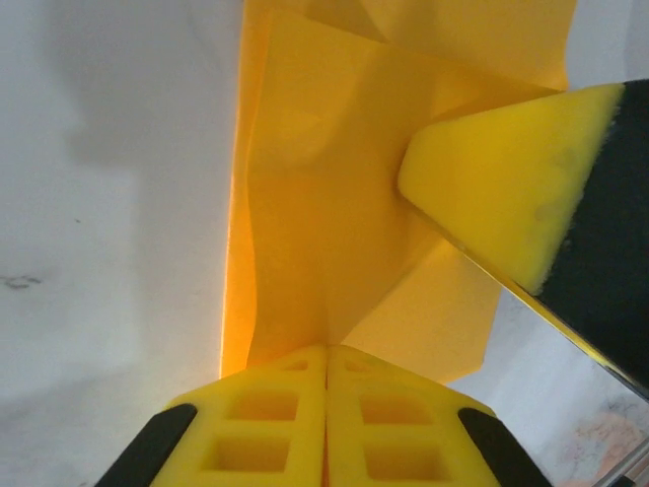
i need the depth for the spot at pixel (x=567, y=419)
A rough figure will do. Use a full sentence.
The spot at pixel (x=567, y=419) lies at roughly 0.22 meters from the camera.
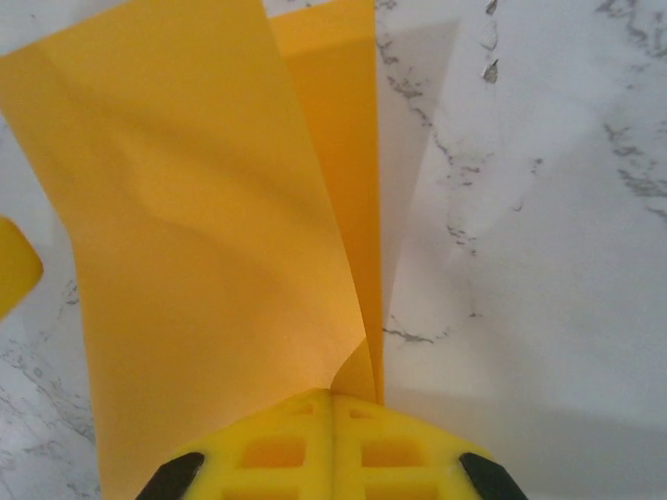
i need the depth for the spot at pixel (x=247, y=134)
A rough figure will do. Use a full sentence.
The spot at pixel (x=247, y=134) lies at roughly 0.07 meters from the camera.
